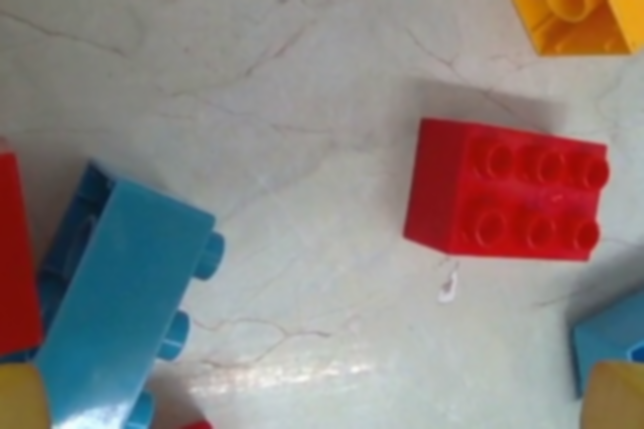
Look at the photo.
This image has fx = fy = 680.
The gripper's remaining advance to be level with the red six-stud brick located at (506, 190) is 7.6 centimeters.
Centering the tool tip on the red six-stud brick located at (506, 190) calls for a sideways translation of 4.8 centimeters right.
